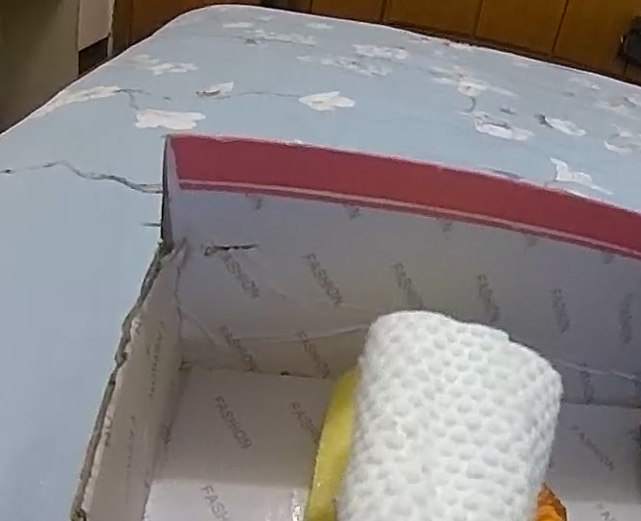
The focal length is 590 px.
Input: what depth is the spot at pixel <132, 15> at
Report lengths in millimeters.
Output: 3008 millimeters
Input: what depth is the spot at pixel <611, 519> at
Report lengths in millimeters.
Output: 170 millimeters
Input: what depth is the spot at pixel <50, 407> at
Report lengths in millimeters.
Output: 195 millimeters
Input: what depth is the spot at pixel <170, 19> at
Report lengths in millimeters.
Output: 2975 millimeters
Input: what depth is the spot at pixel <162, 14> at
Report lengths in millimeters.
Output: 2977 millimeters
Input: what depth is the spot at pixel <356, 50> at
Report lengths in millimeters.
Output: 847 millimeters
